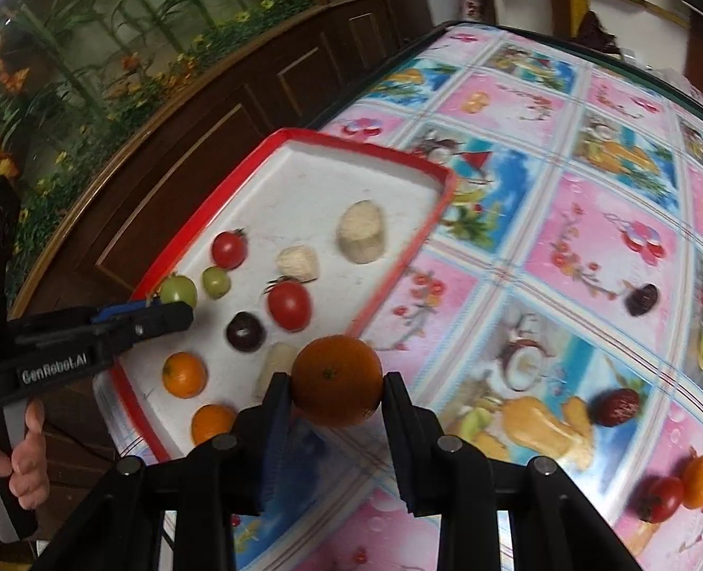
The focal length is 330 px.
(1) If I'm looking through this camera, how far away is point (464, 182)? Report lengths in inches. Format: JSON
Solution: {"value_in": 9.8}
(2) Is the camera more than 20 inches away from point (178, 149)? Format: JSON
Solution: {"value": true}
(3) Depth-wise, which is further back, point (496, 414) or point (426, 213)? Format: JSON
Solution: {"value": "point (426, 213)"}
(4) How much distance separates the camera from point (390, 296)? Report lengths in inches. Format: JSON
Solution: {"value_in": 8.6}
